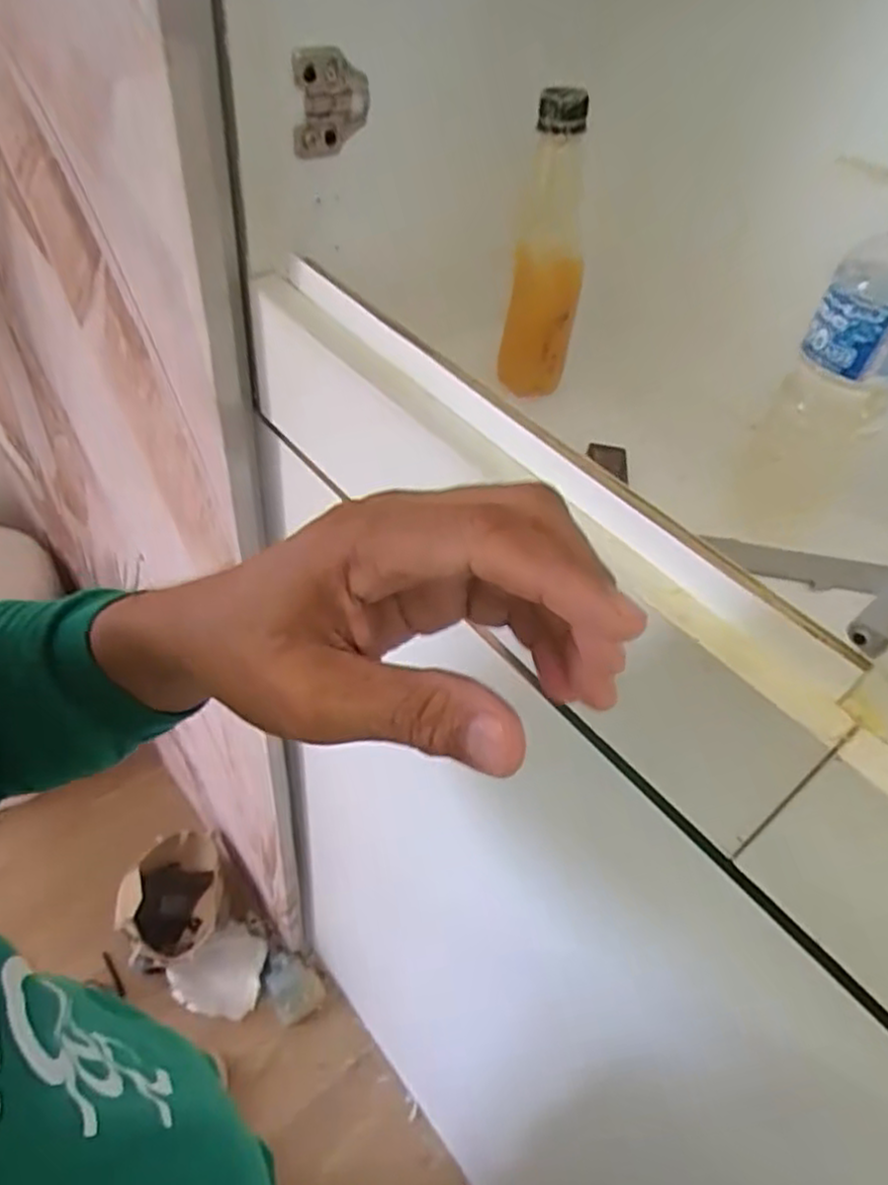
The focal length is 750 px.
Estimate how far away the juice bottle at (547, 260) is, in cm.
52.6
